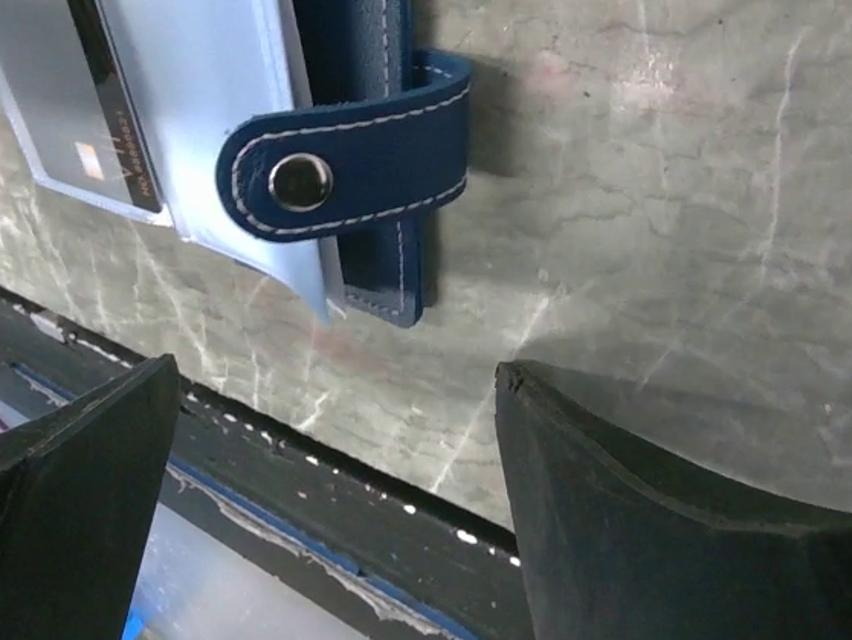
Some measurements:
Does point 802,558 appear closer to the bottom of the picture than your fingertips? Yes.
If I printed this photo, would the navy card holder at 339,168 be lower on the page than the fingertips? No.
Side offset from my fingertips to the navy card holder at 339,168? Should be 0.3 centimetres right.
